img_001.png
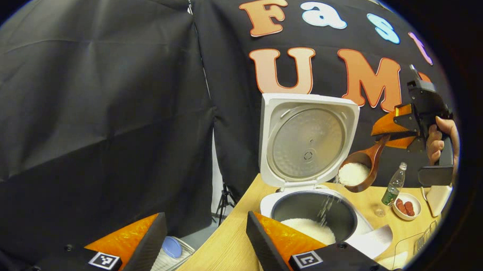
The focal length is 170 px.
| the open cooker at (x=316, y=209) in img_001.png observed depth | 0.391 metres. |
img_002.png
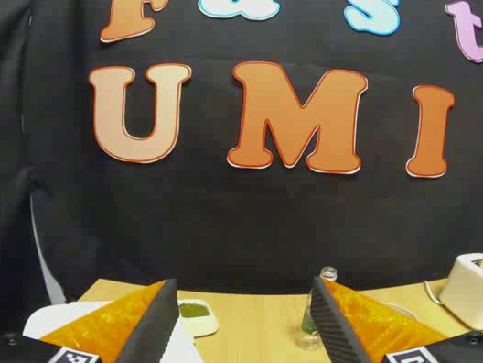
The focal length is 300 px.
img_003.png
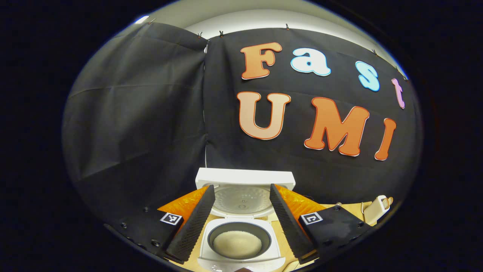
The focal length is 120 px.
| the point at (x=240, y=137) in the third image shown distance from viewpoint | 0.812 metres. |
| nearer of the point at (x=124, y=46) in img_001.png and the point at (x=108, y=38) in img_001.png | The point at (x=108, y=38) in img_001.png. |
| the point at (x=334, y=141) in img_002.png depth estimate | 0.688 metres. |
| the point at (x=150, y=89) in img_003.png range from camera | 0.455 metres. |
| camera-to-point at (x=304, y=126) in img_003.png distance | 0.561 metres. |
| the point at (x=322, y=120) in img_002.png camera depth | 0.685 metres. |
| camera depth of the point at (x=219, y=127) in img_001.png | 1.035 metres. |
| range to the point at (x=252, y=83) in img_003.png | 0.683 metres. |
